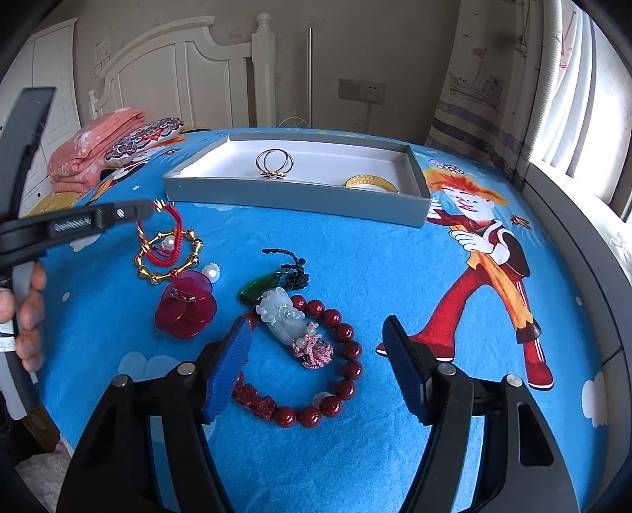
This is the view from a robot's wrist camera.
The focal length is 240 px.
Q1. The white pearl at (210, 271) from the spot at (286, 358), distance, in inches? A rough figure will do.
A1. 3 inches

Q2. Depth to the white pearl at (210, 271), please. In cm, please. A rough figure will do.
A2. 16 centimeters

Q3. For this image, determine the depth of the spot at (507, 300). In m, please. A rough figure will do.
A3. 0.16 meters

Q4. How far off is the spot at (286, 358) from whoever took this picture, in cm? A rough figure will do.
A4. 13 centimeters

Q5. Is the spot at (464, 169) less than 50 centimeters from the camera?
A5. yes

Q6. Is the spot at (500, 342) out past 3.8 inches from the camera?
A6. yes

